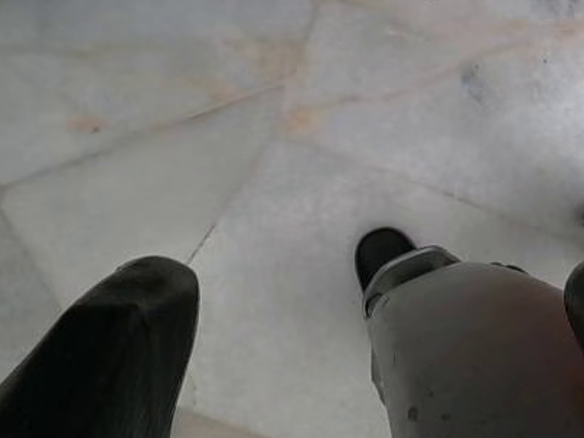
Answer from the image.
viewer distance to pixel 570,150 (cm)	57
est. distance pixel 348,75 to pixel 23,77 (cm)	34
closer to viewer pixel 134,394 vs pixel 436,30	pixel 134,394
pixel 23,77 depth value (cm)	65
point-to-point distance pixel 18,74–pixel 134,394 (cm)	66
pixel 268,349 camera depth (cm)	62
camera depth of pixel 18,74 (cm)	65
